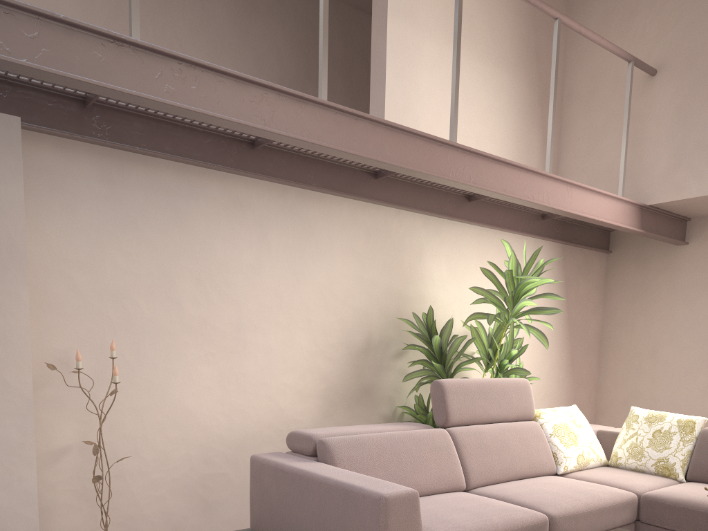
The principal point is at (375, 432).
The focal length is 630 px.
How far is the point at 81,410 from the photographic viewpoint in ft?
10.1

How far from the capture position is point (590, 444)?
3904 mm

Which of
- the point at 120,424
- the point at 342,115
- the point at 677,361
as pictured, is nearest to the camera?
the point at 342,115

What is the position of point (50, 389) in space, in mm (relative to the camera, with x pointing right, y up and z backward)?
(-1547, 207, -2988)

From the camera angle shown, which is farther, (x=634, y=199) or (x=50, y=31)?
(x=634, y=199)

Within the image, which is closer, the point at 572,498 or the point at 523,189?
the point at 572,498

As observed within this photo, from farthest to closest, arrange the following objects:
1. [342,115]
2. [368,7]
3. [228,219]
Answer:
1. [368,7]
2. [228,219]
3. [342,115]

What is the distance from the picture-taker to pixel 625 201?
4.57 metres

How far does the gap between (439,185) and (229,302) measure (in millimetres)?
1786

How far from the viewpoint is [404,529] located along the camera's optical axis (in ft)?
7.49

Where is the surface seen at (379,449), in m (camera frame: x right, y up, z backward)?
(0.02, -0.08, -2.97)

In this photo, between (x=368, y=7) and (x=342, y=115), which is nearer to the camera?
(x=342, y=115)

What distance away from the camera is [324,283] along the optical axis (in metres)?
3.88

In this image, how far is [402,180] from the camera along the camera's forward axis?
4.15 metres

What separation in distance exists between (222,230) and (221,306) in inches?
16.1

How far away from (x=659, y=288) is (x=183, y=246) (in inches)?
160

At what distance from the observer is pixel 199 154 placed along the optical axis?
328cm

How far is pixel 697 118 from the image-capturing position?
4424 mm

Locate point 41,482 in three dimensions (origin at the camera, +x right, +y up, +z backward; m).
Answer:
(-1.60, -0.24, -3.01)

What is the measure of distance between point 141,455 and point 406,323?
6.52 ft

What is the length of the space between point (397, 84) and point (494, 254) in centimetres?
138

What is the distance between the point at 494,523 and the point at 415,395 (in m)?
1.88

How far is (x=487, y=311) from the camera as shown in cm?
484
